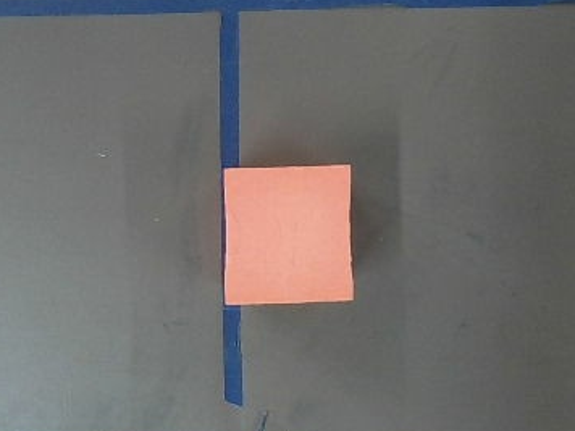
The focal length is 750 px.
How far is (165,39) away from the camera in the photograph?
1.302 feet

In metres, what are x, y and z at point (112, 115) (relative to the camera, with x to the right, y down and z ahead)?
(-0.093, -0.053, 0.397)

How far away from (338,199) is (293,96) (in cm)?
8.2

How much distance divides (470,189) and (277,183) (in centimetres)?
11.9

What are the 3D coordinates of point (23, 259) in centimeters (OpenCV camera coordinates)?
(-14.3, 2.3, 39.8)

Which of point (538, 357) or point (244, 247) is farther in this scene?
point (538, 357)

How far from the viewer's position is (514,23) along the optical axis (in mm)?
404

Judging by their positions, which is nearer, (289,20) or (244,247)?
(244,247)

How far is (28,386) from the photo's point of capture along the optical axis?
1.315 ft

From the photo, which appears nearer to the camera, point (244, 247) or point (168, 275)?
point (244, 247)

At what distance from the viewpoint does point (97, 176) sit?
1.306 ft

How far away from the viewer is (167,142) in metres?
0.399

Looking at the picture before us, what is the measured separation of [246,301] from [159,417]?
10.7 cm

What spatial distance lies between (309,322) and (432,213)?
8.8 cm

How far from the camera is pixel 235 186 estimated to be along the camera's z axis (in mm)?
346

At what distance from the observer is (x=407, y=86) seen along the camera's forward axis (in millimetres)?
404

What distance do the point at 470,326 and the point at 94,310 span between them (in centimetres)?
20.5

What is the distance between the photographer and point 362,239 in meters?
0.406

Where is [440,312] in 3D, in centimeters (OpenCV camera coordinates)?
(8.2, 5.3, 40.9)

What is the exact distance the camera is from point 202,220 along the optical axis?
40.2cm

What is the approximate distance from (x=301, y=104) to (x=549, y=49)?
0.434 ft
